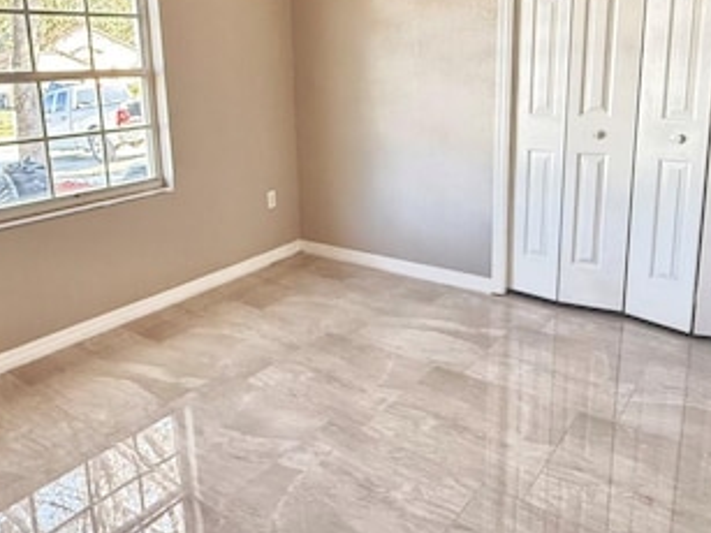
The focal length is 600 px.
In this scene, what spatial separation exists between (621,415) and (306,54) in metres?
2.76

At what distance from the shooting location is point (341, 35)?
3707 millimetres

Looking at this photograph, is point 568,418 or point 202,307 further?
point 202,307

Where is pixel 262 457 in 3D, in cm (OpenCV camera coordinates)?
(-34, 66, 221)

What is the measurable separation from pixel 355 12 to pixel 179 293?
203 centimetres

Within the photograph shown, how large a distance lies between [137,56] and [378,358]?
2020 millimetres

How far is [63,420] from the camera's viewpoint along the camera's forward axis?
7.87 feet

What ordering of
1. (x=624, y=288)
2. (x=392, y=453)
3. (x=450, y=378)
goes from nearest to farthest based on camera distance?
1. (x=392, y=453)
2. (x=450, y=378)
3. (x=624, y=288)

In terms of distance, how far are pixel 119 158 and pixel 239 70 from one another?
0.96 metres

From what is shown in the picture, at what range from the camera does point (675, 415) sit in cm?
248

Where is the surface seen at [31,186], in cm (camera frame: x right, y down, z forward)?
(-158, -39, 274)

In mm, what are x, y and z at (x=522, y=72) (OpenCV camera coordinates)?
(868, -1044, 3190)

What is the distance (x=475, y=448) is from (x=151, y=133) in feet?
7.54

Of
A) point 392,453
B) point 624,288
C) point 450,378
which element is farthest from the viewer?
point 624,288

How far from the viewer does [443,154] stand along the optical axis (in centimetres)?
357

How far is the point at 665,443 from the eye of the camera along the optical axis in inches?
91.6

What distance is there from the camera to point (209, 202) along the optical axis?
357 centimetres

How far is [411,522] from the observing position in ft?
6.36

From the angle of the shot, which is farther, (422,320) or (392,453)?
(422,320)

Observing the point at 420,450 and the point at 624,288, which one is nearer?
the point at 420,450

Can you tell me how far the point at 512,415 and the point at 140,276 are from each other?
2022 mm

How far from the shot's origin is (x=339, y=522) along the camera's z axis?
1.93 metres

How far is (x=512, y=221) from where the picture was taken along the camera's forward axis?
11.4 ft
